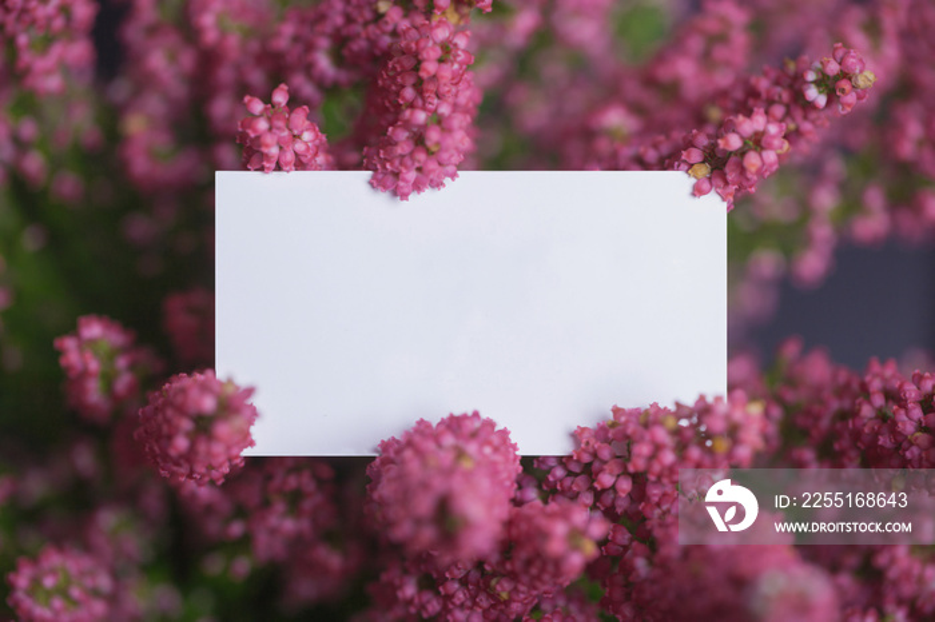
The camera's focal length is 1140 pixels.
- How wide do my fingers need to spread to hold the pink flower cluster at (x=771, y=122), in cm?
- 1.3 centimetres
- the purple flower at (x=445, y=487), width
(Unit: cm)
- 2.3 centimetres
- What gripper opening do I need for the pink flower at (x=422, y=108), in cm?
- 1.8 centimetres
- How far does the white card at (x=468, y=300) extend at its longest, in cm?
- 9.0 centimetres
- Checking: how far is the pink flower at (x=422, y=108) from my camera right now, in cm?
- 19.4 centimetres
